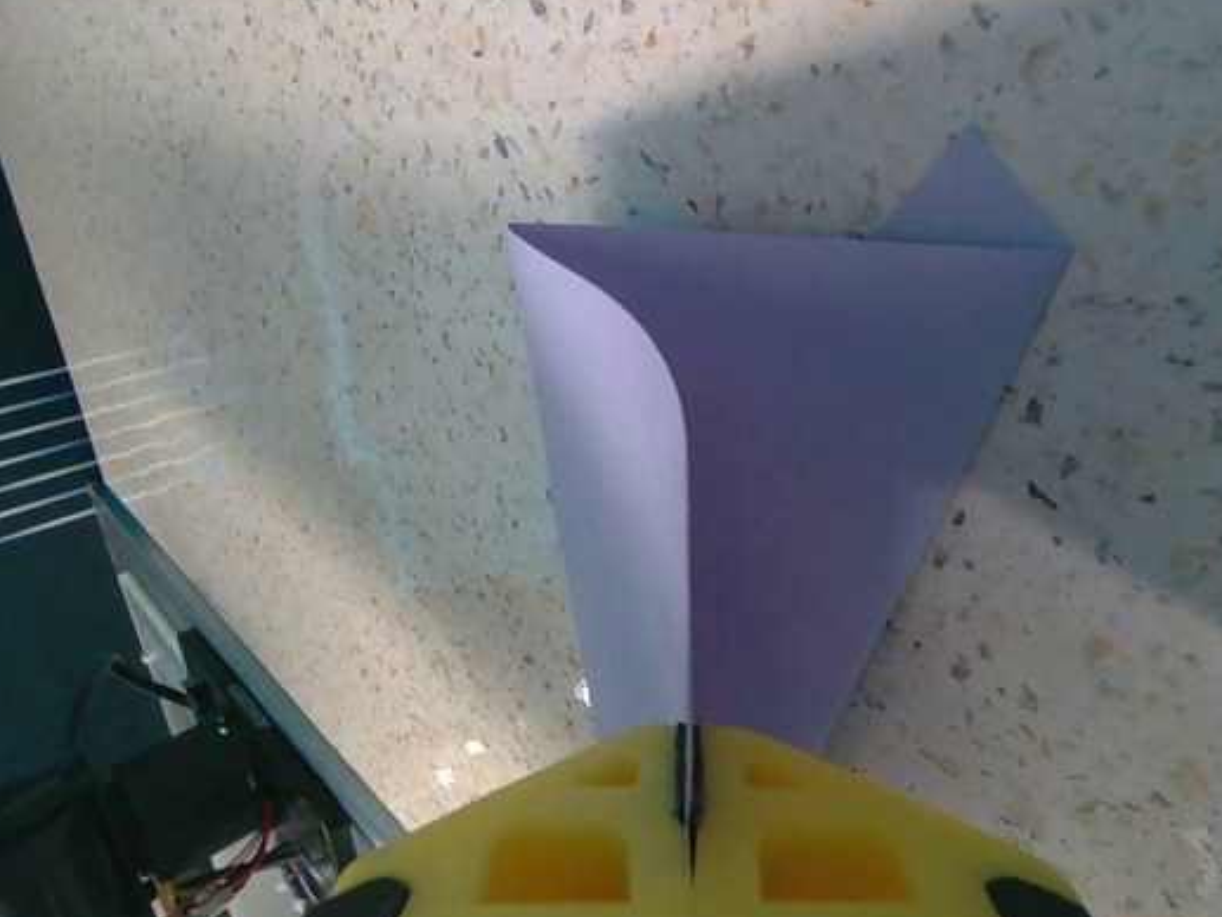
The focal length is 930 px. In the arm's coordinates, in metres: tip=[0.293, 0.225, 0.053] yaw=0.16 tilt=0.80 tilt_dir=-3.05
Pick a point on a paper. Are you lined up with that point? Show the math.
Paper: at (809, 447)
Spot straight below the gripper: (945, 593)
Gap right in the picture ≈ -0.008 m
Gap up in the picture ≈ 0.025 m
Picture right, in the arm's axes = (cos(yaw), sin(yaw)) = (cos(0.16), sin(0.16)) = (0.987, 0.159)
Picture up, in the arm's axes = (-sin(yaw), cos(yaw)) = (-0.159, 0.987)
Move = gap right × picture right + gap up × picture up = -0.008 × (0.987, 0.159) + 0.025 × (-0.159, 0.987) = (-0.012, 0.023) m
Goal = tip + move = (0.293, 0.225) + (-0.012, 0.023) = (0.281, 0.248) m
Length of the move = √((-0.012)² + 0.023²) = 0.026 m
Lined up (within 0.02 m)? 0.026 ≥ 0.02, so no
